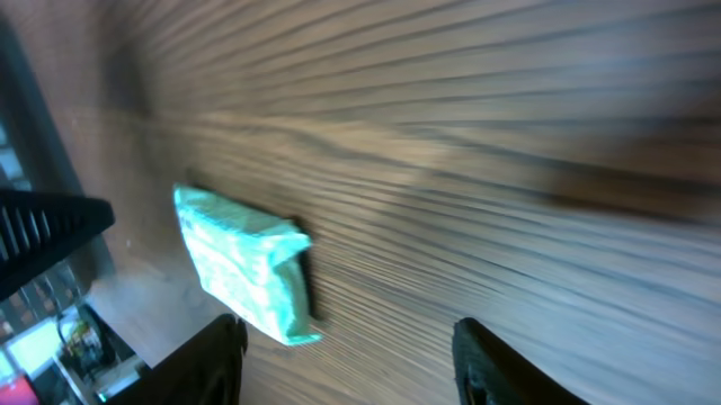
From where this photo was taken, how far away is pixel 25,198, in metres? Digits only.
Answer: 0.186
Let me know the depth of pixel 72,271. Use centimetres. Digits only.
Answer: 44.8
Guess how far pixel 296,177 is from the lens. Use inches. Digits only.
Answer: 7.0
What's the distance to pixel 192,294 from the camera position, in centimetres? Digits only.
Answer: 32.9
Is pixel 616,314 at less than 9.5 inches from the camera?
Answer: yes
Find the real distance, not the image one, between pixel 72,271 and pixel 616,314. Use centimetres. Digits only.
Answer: 55.1
